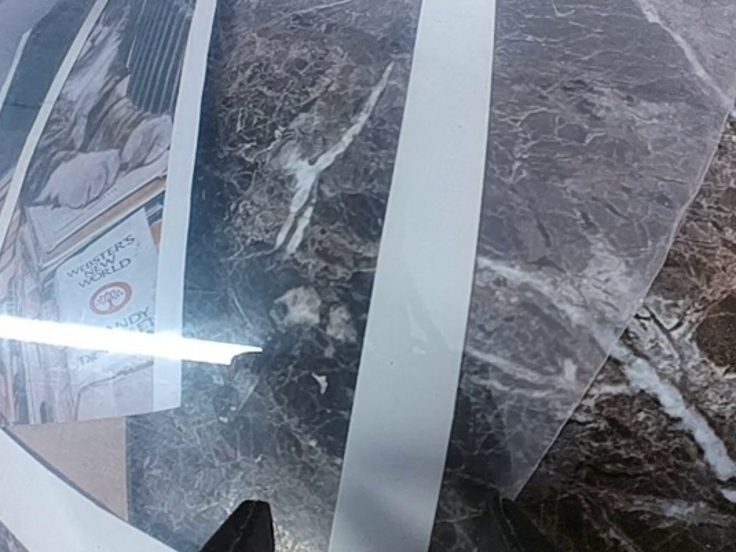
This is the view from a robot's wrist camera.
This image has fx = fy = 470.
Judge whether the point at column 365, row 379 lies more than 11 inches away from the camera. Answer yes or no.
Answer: No.
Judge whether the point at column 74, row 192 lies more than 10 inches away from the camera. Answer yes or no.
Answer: No.
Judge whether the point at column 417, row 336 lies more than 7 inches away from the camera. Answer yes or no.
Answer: No.
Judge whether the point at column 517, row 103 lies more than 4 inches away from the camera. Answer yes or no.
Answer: Yes.
